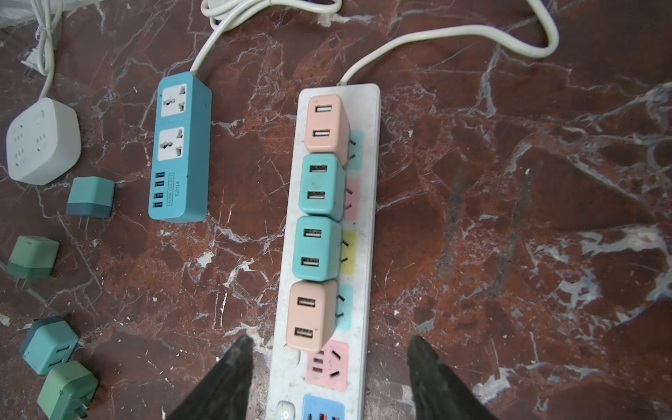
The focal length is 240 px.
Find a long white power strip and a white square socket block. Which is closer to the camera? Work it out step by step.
Long white power strip: at (297, 381), depth ~ 19.5 cm
White square socket block: at (173, 105), depth ~ 27.1 cm
Compare the depths: 19.5 < 27.1
Closer to the camera: long white power strip
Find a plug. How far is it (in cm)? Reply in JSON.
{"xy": [311, 314], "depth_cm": 15.7}
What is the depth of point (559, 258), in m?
0.19
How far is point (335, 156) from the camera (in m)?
0.17
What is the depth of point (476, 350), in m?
0.19
